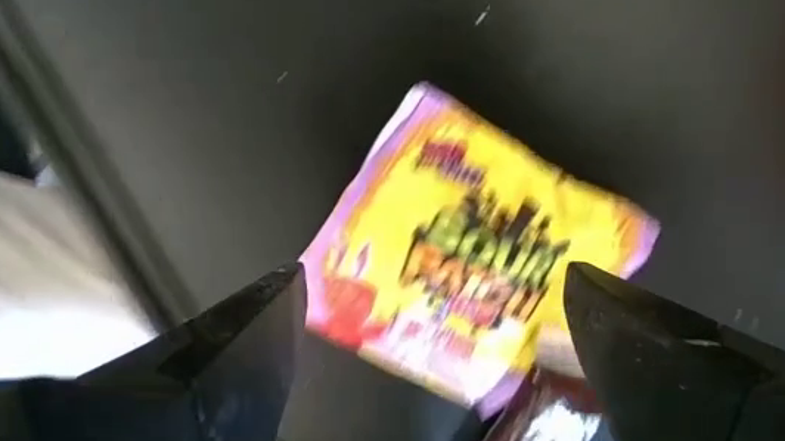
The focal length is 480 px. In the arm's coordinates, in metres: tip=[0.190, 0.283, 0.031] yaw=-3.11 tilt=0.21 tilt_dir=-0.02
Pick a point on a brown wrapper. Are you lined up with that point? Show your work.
Brown wrapper: at (551, 435)
Going straight down, the gripper lands at: (447, 254)
Error right in the picture ≈ 0.033 m
Error up in the picture ≈ -0.061 m
Picture right, in the arm's axes = (cos(yaw), sin(yaw)) = (cos(-3.11), sin(-3.11)) = (-1.000, -0.032)
Picture up, in the arm's axes = (-sin(yaw), cos(yaw)) = (0.032, -1.000)
Move = error right × picture right + error up × picture up = 0.033 × (-1.000, -0.032) + (-0.061) × (0.032, -1.000) = (-0.035, 0.060) m
Goal = tip + move = (0.190, 0.283) + (-0.035, 0.060) = (0.155, 0.343) m
Distance to move = √((-0.035)² + 0.060²) = 0.069 m
Lined up (within 0.02 m)? 0.069 ≥ 0.02, so no
